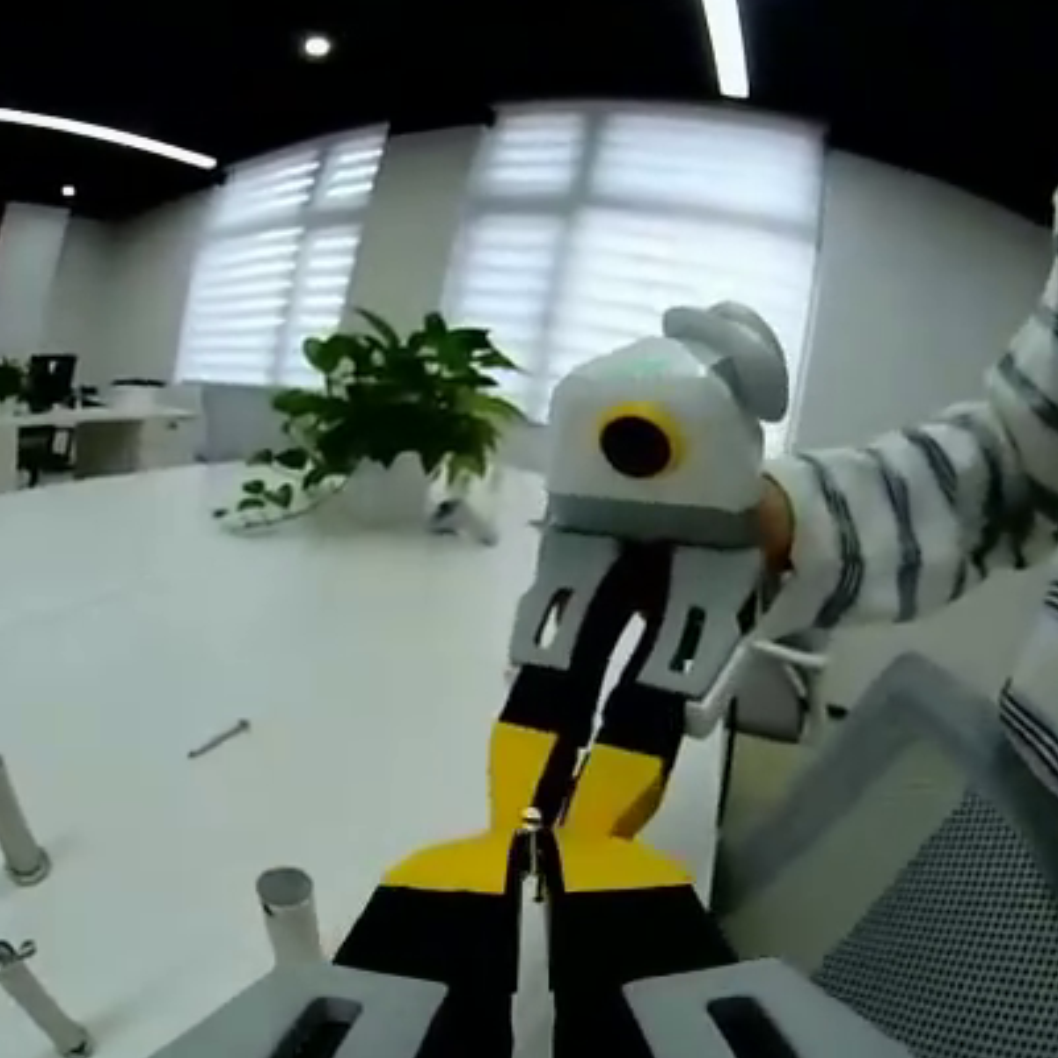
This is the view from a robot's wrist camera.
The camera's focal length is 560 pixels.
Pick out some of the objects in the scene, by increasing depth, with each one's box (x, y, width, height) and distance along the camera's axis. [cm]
- metal cylinder post: [256, 868, 69, 98], 15.1 cm
- green potted plant: [219, 309, 303, 216], 82.4 cm

